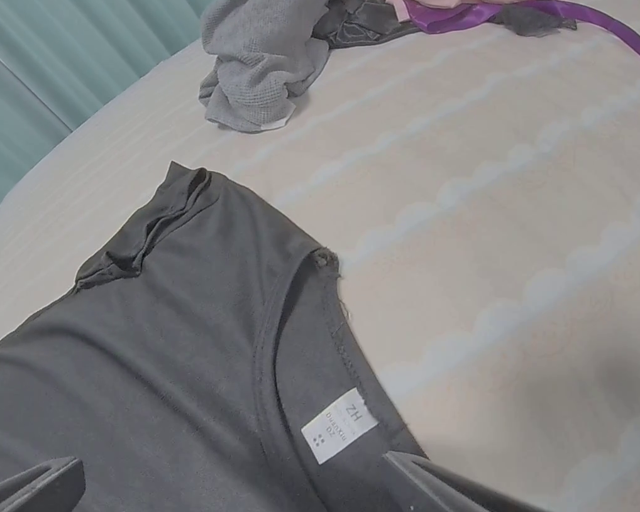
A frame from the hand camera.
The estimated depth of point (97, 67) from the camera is 1.11 metres.
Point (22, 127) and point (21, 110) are 0.09 metres apart.
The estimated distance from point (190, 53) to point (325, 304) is 0.97 metres.
